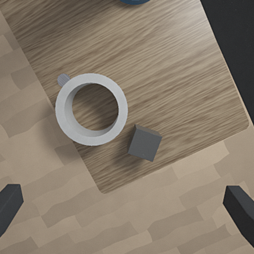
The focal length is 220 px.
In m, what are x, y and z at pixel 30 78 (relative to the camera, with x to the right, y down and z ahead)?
(-0.153, -0.077, 0.341)

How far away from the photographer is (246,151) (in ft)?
1.21

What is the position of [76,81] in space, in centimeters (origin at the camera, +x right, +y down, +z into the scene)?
(-6.9, -6.2, 29.6)

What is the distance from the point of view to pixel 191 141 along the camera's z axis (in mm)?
364

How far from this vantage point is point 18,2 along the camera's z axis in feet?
1.05

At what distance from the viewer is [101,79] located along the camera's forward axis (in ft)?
0.97

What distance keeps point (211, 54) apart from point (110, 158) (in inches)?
9.01

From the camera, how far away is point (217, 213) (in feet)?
1.27

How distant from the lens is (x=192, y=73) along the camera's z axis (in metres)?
0.35

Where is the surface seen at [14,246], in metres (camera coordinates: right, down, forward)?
(-0.204, 0.216, 0.391)

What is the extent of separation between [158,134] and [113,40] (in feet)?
0.52

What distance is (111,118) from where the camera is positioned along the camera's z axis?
0.35 metres

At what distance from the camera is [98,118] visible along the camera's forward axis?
1.162 feet

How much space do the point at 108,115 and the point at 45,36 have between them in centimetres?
15.4

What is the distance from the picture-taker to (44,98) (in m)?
0.35
